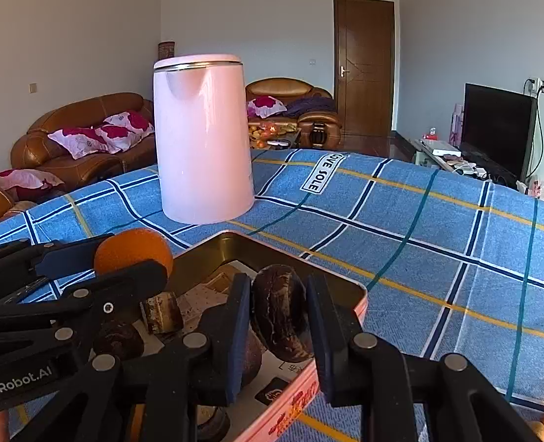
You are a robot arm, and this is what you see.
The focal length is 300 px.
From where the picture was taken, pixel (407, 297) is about 0.254 meters away.
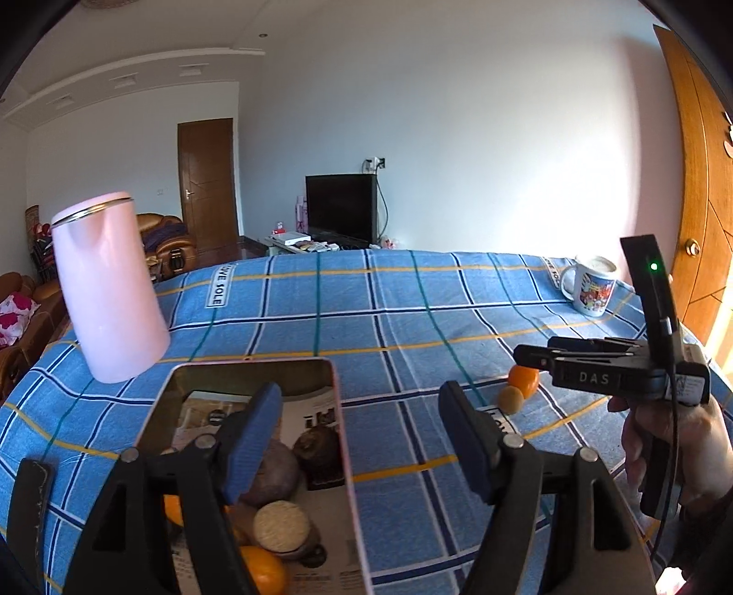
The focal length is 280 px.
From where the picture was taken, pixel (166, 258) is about 2.519 meters away.
